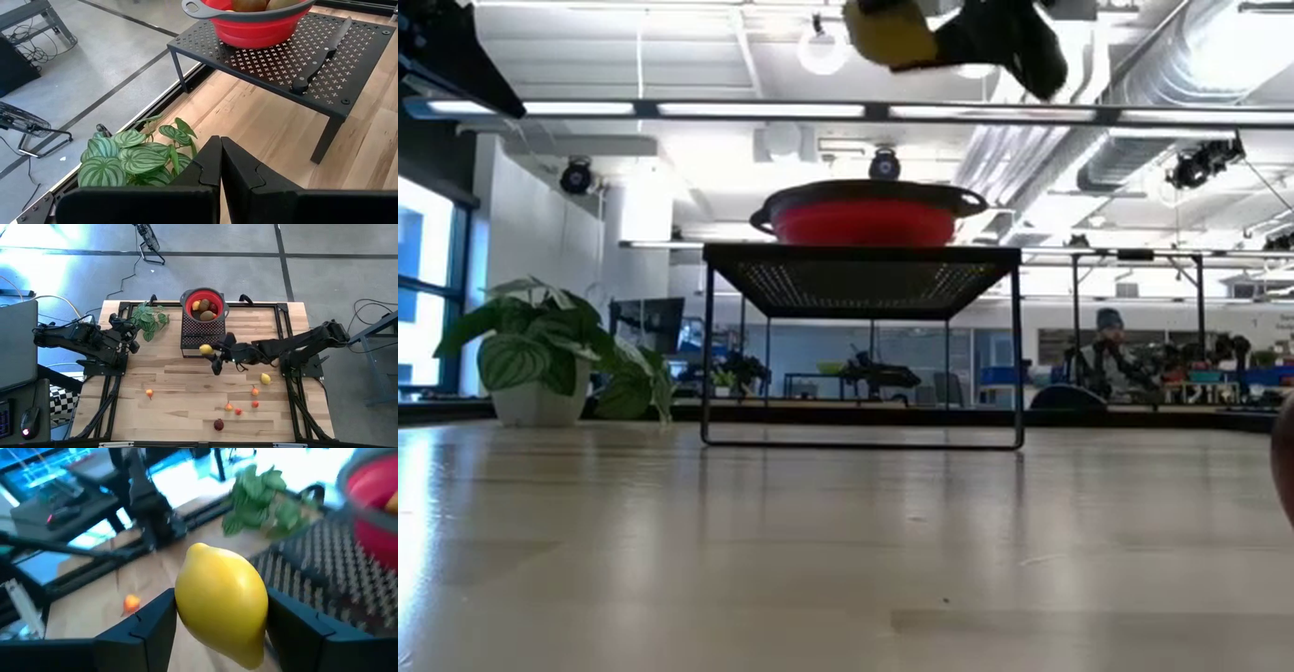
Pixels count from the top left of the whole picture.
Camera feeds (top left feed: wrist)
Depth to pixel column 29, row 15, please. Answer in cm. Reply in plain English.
Pixel column 29, row 15 is at a depth of 235.8 centimetres.

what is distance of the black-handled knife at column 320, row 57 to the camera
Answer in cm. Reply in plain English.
The black-handled knife at column 320, row 57 is at a depth of 28.9 centimetres.

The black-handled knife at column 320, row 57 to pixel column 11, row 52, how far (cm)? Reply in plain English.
Straight-line distance, the black-handled knife at column 320, row 57 to pixel column 11, row 52: 283.8 centimetres.

